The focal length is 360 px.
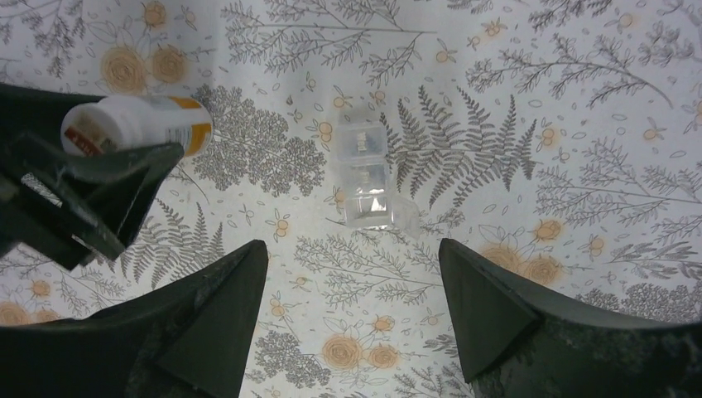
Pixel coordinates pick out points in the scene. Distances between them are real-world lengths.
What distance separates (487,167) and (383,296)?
151 mm

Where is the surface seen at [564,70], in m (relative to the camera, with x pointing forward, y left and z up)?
(0.276, -0.164, 0.103)

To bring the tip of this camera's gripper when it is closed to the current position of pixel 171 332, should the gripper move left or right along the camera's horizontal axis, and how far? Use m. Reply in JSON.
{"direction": "left", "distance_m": 0.037}

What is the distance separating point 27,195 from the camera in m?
0.167

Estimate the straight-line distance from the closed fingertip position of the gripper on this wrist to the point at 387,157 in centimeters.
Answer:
16.7

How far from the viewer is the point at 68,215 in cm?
17.7

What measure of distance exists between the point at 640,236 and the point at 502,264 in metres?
0.118

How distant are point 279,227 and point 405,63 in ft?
0.587

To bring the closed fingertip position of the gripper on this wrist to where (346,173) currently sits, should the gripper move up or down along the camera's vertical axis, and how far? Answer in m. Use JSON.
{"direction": "up", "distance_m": 0.044}

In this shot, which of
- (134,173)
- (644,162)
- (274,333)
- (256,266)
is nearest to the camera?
(256,266)

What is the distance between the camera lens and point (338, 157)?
0.977 ft

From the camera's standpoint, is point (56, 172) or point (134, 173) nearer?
point (56, 172)

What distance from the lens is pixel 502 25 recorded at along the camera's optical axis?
0.888 ft

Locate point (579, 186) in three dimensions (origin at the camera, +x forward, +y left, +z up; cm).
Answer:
(30.0, -18.9, 1.4)

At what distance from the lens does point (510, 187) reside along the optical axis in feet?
0.999

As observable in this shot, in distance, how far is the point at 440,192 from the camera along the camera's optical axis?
0.310m

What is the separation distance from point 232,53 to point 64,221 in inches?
7.08

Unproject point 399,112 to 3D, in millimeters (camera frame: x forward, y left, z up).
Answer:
(294, -37, 74)

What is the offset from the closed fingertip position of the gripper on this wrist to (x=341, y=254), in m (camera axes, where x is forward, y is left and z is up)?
(0.184, 0.011, -0.030)

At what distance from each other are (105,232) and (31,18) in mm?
242

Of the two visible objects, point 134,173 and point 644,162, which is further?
point 644,162

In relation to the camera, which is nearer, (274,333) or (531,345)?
(531,345)

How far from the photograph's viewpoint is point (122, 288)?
1.192 ft

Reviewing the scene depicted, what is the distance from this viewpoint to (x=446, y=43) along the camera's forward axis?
0.277 metres

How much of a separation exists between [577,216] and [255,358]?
13.37 inches

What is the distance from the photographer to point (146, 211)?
23.4 cm

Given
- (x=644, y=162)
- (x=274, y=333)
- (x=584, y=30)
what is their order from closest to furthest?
(x=584, y=30)
(x=644, y=162)
(x=274, y=333)
